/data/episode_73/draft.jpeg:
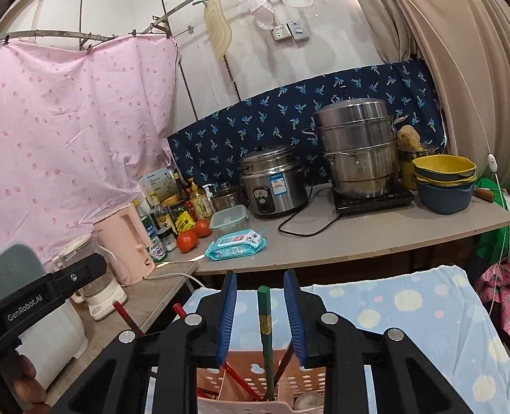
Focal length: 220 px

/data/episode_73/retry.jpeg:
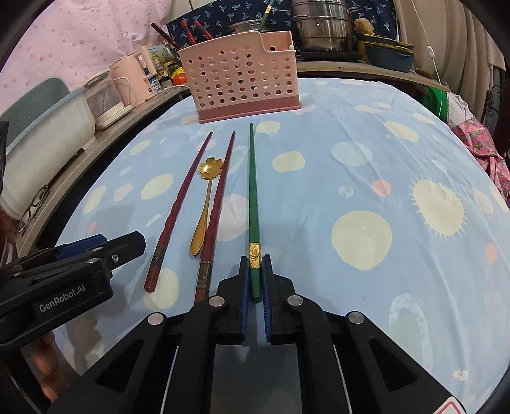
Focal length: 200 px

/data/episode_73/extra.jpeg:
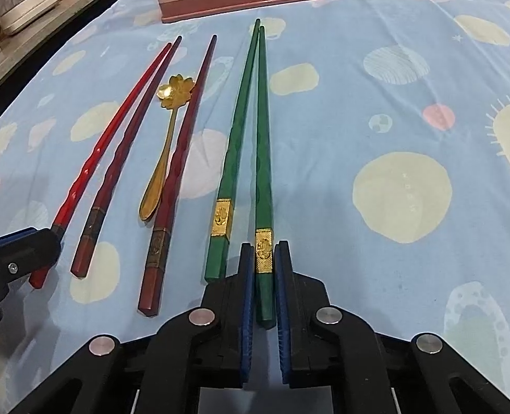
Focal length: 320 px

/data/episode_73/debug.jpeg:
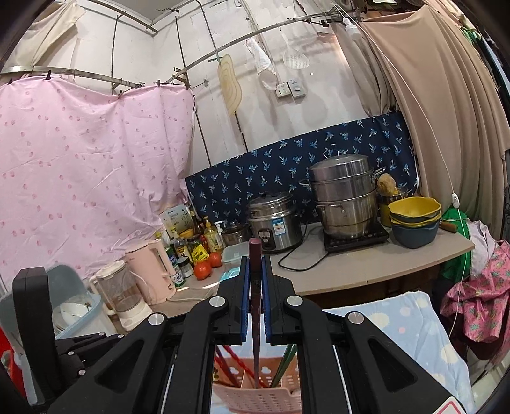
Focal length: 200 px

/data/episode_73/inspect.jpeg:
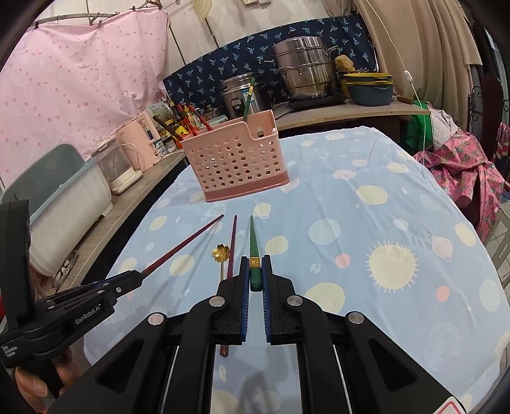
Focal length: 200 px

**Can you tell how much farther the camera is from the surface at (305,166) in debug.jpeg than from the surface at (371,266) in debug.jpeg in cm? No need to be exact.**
about 46 centimeters

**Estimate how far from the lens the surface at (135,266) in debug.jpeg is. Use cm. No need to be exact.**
about 64 centimeters

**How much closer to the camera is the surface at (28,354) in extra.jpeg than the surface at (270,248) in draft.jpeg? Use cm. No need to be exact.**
54 centimeters

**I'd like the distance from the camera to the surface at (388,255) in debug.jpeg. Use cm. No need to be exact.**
about 61 centimeters

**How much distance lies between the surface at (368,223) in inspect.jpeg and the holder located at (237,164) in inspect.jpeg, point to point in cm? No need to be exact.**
about 25 centimeters

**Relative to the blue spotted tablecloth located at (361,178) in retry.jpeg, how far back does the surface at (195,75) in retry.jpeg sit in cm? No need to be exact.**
about 10 centimeters

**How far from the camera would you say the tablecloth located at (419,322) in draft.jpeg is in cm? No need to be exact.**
about 27 centimeters

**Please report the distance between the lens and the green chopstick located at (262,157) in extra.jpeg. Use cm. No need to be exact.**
about 16 centimeters

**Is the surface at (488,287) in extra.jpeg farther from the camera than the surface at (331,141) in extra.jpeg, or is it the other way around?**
the surface at (331,141) in extra.jpeg

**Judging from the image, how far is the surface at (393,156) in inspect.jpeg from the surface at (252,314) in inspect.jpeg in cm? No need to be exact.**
about 43 centimeters

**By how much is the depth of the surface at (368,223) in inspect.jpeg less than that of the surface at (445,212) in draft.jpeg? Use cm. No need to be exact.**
25 centimeters

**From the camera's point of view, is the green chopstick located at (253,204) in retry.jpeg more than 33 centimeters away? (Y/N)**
N

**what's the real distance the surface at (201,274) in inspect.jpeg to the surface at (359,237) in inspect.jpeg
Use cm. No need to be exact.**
about 23 centimeters

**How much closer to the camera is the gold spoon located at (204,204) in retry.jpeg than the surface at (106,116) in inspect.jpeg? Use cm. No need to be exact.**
53 centimeters

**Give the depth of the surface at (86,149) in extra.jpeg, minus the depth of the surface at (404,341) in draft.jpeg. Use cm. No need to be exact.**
15 centimeters

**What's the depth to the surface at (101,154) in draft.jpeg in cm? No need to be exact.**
about 78 centimeters

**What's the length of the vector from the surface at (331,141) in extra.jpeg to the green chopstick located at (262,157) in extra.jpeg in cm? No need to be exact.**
about 4 centimeters

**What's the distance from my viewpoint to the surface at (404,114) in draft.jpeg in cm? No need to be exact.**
about 78 centimeters

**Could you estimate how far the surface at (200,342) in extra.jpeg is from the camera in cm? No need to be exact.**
about 8 centimeters

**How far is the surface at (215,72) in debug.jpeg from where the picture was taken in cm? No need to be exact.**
about 113 centimeters

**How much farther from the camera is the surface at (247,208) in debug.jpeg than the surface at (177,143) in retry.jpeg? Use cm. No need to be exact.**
69 centimeters

